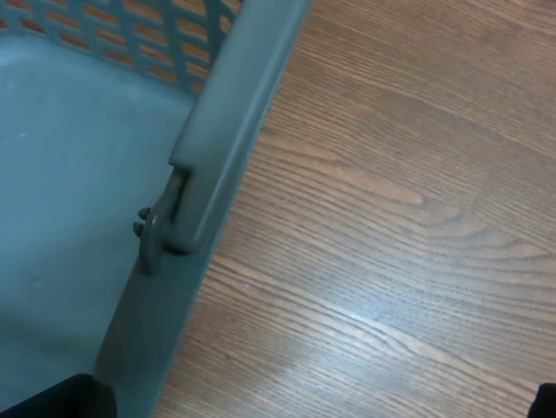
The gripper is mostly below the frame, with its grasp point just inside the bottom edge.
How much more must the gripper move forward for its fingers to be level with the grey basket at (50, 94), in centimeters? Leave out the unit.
32.6
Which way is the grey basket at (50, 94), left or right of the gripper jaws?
left
